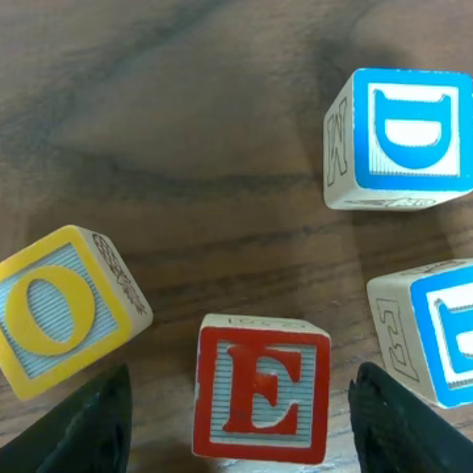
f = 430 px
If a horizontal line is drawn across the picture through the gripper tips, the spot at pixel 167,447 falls below it.
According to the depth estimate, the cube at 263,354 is 3.7in from the camera.
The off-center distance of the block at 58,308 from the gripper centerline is 1.5in left.
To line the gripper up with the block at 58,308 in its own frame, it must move 0.7in up.
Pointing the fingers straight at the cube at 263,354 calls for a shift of 0.3in right and 0.3in up.
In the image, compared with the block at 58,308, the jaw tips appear lower.
